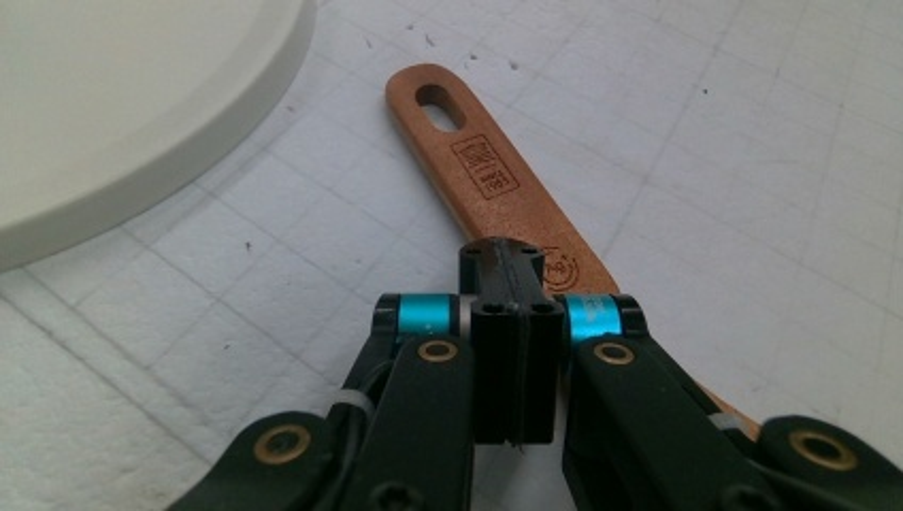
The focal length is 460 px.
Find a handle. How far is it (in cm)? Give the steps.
Location: (497, 196)
Edge pixels: (456, 221), (527, 167)
Span in pixels = √((527 - 456)² + (221 - 167)²) = 89 px
Actual span ≈ 2.3 cm
Depth = focal length × actual span / span in pixels = 460 × 2.3 / 89 = 11.9 cm
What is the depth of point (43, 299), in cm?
10.3
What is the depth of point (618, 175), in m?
0.138
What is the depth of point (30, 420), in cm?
9.1
